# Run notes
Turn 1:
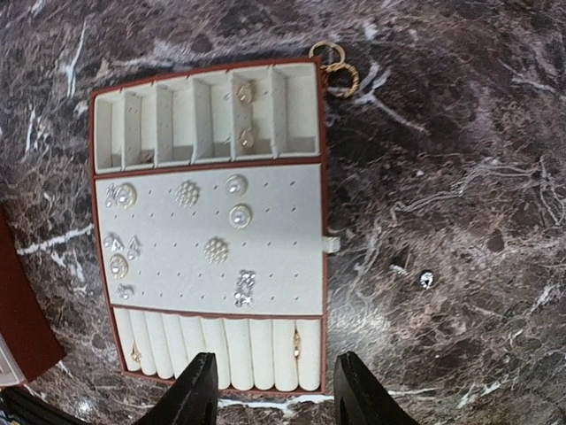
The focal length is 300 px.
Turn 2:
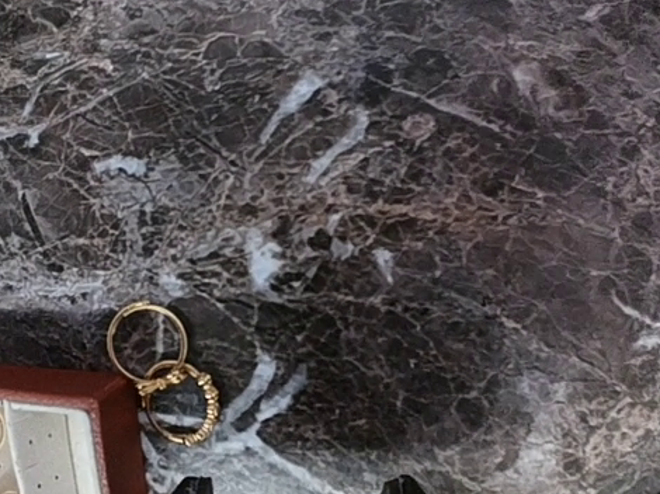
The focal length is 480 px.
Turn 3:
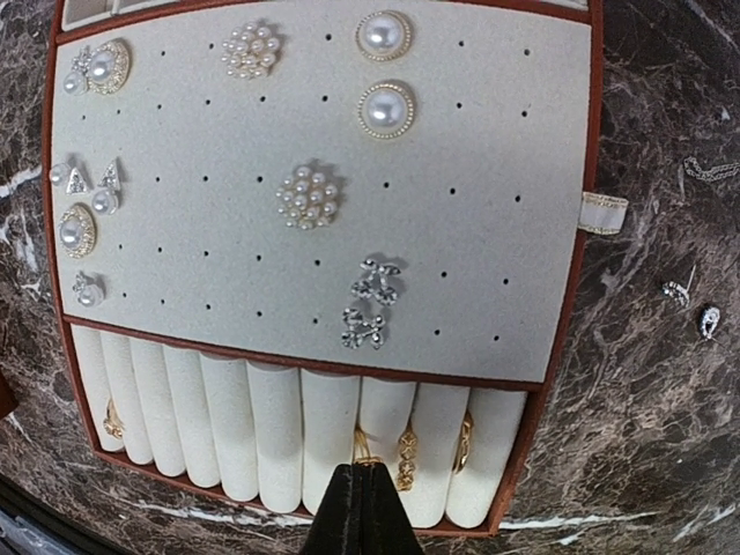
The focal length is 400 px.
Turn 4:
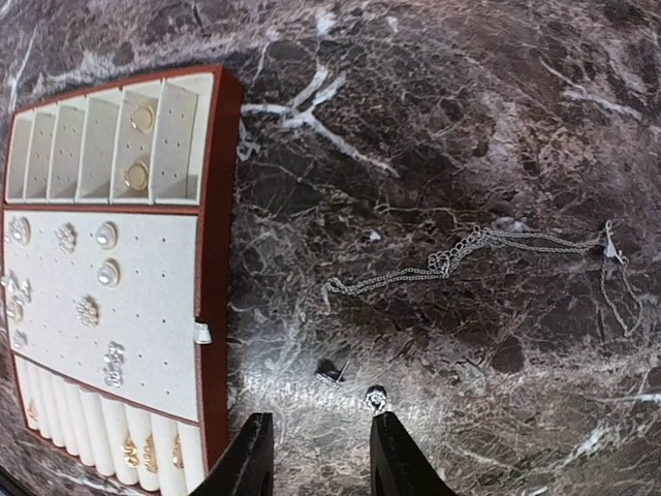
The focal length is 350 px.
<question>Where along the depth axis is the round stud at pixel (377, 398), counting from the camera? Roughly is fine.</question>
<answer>About 14 cm.</answer>
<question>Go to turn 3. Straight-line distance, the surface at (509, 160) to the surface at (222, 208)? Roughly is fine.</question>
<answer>7 cm or so.</answer>
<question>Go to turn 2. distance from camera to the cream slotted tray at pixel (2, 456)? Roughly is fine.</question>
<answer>It's 11 cm away.</answer>
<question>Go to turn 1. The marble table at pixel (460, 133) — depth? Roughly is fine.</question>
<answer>The camera is 17 cm from the marble table at pixel (460, 133).</answer>
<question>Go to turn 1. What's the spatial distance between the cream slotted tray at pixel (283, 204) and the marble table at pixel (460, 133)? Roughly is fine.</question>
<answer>Around 13 cm.</answer>
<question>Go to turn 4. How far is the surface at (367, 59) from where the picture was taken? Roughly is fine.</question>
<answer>It's 14 cm away.</answer>
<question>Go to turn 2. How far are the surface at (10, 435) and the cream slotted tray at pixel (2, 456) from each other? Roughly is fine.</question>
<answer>Best guess: 2 cm.</answer>
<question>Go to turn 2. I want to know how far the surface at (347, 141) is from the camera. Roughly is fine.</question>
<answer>Roughly 12 cm.</answer>
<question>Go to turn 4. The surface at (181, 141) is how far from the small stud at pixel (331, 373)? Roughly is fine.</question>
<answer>Close to 12 cm.</answer>
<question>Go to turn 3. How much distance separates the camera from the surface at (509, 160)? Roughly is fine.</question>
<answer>8 cm from the camera.</answer>
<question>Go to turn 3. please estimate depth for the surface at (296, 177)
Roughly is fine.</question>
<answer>Looks like 8 cm.</answer>
